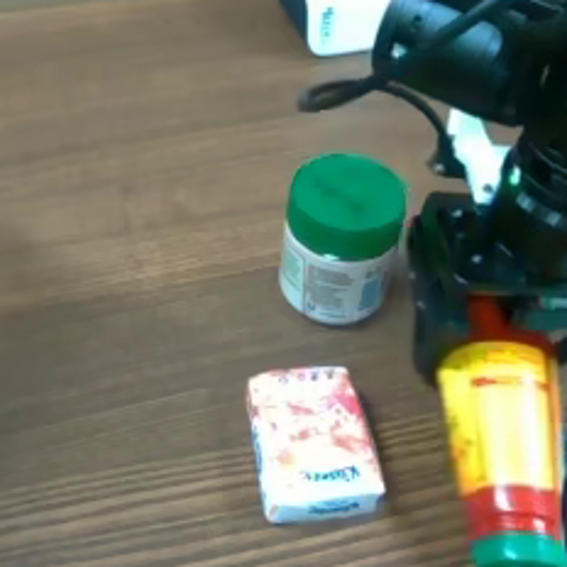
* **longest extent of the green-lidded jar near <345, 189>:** 10 cm.
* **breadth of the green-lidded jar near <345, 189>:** 6 cm.
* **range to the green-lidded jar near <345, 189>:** 45 cm.
